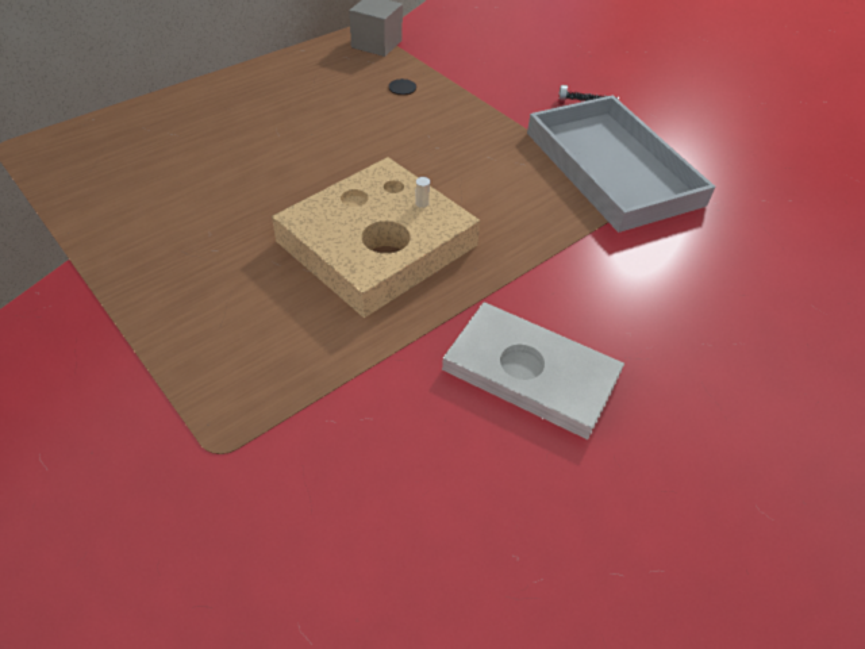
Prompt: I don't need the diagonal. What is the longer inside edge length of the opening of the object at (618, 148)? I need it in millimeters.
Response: 123 millimeters

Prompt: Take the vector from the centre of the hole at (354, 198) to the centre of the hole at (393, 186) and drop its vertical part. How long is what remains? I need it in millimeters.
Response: 29 millimeters

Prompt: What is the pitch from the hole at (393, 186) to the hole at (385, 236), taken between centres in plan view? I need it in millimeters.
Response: 51 millimeters

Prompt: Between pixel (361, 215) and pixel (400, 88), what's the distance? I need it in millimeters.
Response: 194 millimeters

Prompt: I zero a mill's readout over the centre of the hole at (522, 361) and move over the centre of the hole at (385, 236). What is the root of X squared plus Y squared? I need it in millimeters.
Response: 119 millimeters

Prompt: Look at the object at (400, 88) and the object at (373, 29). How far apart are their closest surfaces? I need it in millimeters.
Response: 43 millimeters

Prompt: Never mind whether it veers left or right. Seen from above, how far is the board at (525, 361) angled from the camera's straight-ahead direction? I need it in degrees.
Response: 63 deg

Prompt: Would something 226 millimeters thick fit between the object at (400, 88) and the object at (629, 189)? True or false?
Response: false

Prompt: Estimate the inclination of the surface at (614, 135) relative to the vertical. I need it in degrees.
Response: 90 deg

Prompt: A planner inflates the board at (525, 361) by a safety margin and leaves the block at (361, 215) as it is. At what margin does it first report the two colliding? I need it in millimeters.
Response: 45 millimeters

